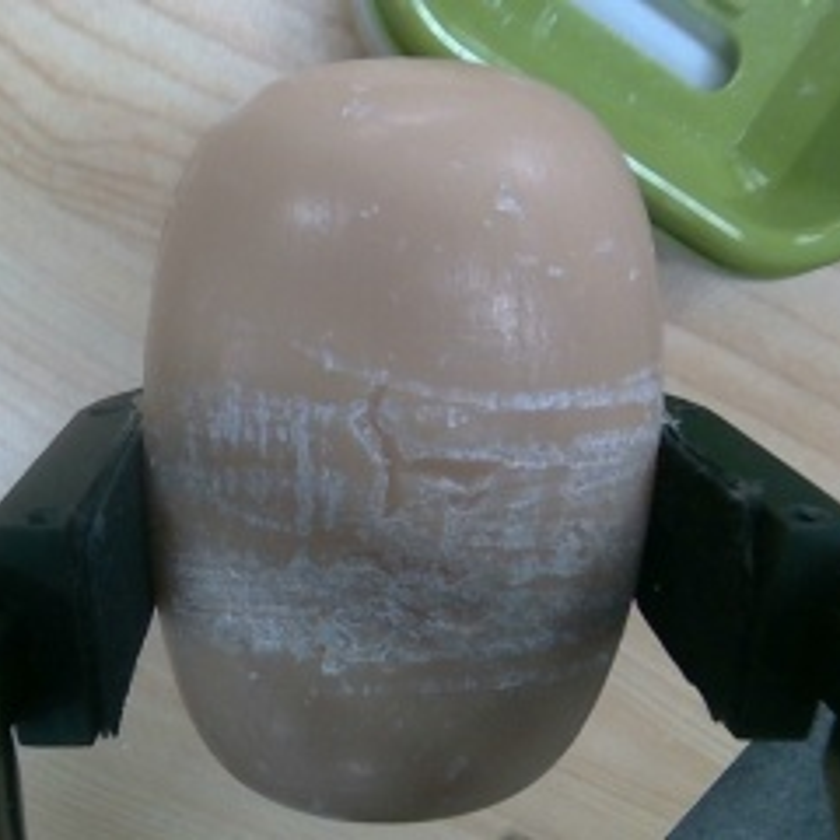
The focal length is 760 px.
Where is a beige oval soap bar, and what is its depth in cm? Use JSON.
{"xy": [404, 341], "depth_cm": 6.9}
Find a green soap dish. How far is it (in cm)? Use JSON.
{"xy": [785, 110], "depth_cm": 13.0}
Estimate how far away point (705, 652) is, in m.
0.08
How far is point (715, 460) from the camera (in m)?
0.08
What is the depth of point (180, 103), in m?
0.14
